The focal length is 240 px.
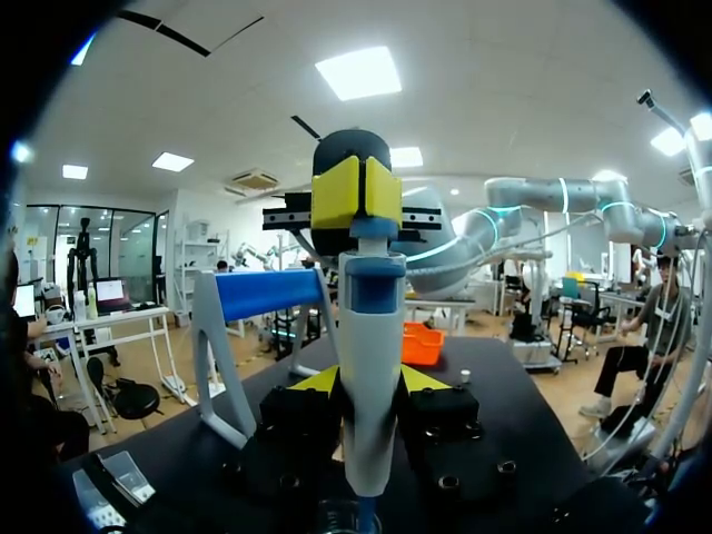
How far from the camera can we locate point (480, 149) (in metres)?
2.629

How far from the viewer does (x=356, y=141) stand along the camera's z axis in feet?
0.576

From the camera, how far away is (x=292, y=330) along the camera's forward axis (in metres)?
2.745

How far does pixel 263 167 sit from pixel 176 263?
8.138 ft

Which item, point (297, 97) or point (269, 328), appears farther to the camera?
point (269, 328)

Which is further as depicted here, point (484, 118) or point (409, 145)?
point (409, 145)

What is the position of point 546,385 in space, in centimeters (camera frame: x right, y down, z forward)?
(163.9, 98.0, 153.2)

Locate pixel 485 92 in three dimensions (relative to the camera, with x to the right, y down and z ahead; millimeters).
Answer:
(1092, -1718, 1471)

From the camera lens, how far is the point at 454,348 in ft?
2.462

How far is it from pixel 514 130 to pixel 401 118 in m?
1.369

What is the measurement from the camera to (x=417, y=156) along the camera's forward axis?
2.973 m

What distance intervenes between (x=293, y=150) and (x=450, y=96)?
217.9cm

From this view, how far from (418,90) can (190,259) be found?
15.292ft

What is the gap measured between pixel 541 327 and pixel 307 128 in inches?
137.39

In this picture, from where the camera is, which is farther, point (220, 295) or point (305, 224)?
point (220, 295)

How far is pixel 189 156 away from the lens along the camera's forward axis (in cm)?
233.3

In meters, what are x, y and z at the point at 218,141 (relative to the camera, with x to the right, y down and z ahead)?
(-1.915, -1.758, 2.212)

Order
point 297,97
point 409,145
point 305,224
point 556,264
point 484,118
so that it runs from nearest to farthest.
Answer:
point 305,224 < point 297,97 < point 484,118 < point 409,145 < point 556,264

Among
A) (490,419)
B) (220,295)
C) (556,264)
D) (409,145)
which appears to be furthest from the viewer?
(556,264)

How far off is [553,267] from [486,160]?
3300 millimetres

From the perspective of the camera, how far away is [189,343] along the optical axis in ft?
8.009

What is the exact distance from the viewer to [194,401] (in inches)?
50.61

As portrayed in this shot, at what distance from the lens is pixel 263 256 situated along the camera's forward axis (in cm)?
283.3
